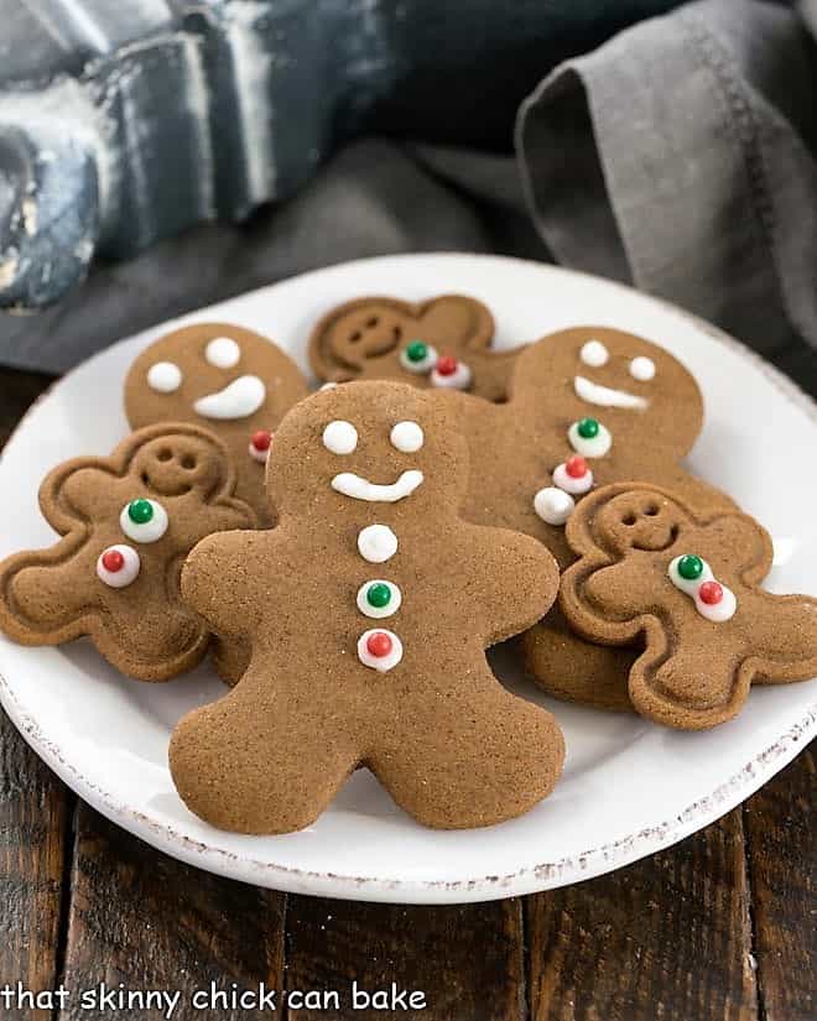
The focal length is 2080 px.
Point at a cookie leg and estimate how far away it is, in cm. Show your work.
Position in the image: (468, 758)
Edge pixels: (369, 765), (562, 750)
Size in pixels = sqrt((562 - 369)^2 + (765 - 750)^2) = 194 px
Physical size: about 4.5 cm
Distance from the camera = focal length * physical size / size in pixels = 2080 * 4.5 / 194 = 48.2 cm
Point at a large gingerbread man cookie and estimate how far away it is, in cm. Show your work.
Position in the image: (367, 631)
Edge pixels: (307, 824), (385, 383)
Size in pixels = sqrt((385 - 307)^2 + (824 - 383)^2) = 448 px
Physical size: about 10.7 cm
Distance from the camera = focal length * physical size / size in pixels = 2080 * 10.7 / 448 = 49.7 cm
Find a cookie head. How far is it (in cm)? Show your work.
Position in the image: (367, 452)
Edge pixels: (270, 459), (463, 444)
Size in pixels = sqrt((463 - 270)^2 + (459 - 444)^2) = 194 px
Physical size: about 4.8 cm
Distance from the camera = focal length * physical size / size in pixels = 2080 * 4.8 / 194 = 51.5 cm
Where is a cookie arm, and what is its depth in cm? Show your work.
Position in the image: (509, 581)
Edge pixels: (500, 529), (516, 634)
Size in pixels = sqrt((516 - 500)^2 + (634 - 529)^2) = 106 px
Physical size: about 2.6 cm
Distance from the camera = focal length * physical size / size in pixels = 2080 * 2.6 / 106 = 51.0 cm
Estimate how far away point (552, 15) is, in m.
0.650
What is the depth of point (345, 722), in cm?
48.8
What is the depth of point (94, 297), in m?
0.660
